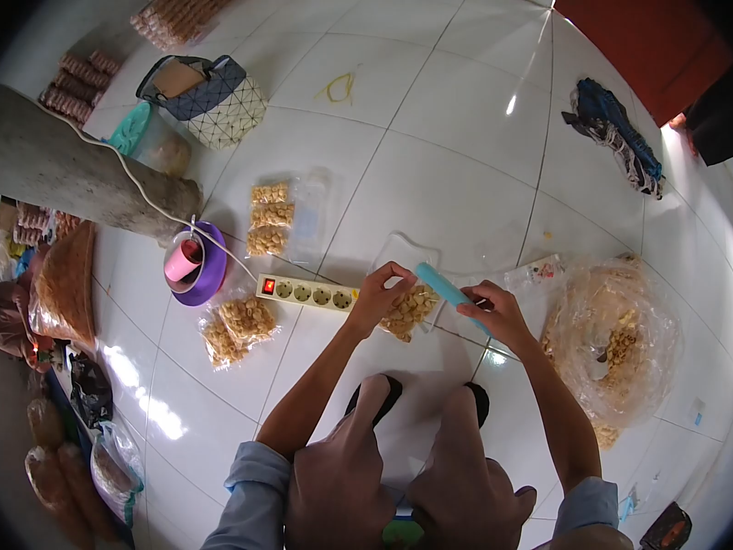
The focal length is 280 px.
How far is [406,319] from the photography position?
0.404 m

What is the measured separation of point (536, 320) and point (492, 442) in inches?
11.41

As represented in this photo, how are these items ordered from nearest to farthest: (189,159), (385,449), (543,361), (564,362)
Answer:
(543,361) < (564,362) < (385,449) < (189,159)

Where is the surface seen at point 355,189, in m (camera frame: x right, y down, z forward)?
(-0.026, -0.198, 0.631)

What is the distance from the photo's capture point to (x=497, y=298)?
1.159 ft

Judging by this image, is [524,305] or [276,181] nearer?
[524,305]

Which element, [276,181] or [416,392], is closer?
[416,392]

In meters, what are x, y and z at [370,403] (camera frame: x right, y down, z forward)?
(0.005, 0.184, 0.374)

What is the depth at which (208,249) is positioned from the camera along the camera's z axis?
2.059 feet

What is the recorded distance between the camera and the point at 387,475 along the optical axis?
0.507m

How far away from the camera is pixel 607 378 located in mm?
467

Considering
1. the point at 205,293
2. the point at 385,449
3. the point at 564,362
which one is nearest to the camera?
the point at 564,362

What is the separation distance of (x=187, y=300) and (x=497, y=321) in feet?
2.315

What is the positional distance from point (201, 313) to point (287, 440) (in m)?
0.467

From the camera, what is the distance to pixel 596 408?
0.376m

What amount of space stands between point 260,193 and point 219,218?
0.140 meters

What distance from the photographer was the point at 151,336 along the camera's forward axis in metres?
0.667

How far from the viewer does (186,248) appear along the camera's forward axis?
1.937ft

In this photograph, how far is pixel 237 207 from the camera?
654 millimetres

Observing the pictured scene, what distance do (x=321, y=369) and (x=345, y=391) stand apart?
22.6 centimetres

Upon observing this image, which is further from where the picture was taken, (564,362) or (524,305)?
(524,305)

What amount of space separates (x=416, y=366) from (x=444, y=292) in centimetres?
24.1

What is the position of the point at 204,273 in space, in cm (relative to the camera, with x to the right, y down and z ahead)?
(-40.8, -0.6, 62.6)
